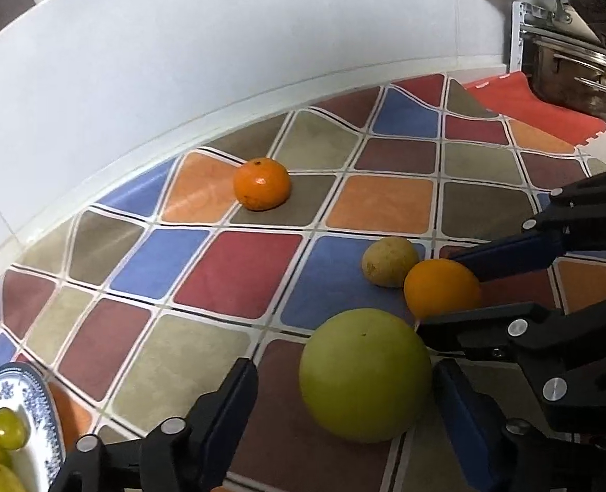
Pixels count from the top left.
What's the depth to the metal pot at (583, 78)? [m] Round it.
Roughly 0.28 m.
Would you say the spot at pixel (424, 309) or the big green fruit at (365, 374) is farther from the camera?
The spot at pixel (424, 309).
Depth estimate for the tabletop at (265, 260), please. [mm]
Roughly 198 mm.
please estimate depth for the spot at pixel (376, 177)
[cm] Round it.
Roughly 25 cm.
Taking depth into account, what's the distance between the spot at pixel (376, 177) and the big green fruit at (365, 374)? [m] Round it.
Roughly 0.19 m.
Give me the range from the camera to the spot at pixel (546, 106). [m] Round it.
Roughly 0.34 m.
